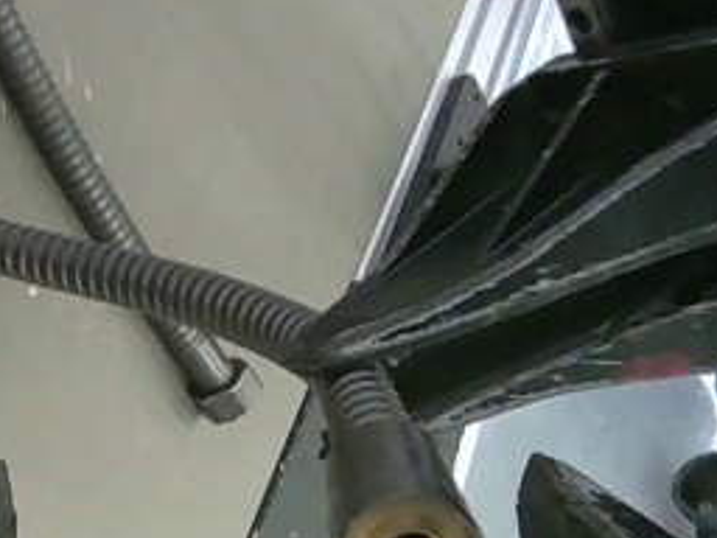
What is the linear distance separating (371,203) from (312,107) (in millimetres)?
60

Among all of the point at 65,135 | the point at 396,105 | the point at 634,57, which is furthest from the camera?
the point at 396,105

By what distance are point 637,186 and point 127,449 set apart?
8.99 inches

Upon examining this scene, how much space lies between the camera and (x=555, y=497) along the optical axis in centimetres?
12.5

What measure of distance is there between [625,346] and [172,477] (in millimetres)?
224

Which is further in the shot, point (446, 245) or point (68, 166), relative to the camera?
point (68, 166)

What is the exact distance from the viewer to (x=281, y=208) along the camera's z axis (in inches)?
18.18

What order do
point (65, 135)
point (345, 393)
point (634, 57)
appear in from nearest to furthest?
point (345, 393) < point (634, 57) < point (65, 135)

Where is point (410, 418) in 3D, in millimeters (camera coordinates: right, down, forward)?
(8, 25, 179)

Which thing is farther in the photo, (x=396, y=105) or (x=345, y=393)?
(x=396, y=105)

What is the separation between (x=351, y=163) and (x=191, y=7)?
122 mm

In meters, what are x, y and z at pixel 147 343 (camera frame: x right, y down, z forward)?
(-0.074, 0.026, 0.376)

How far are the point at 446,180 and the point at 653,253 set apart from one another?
0.053 m

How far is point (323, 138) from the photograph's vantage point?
498 millimetres

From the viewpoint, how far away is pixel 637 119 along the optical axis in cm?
20.8

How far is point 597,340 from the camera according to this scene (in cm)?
19.1

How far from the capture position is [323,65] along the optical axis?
1.663 feet

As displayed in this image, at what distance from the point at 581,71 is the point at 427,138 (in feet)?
1.227

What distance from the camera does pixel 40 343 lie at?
1.089ft

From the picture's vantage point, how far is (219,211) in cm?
42.3

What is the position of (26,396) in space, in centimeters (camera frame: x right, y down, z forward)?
(-10.1, 3.9, 32.4)

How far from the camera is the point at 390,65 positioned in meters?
0.567
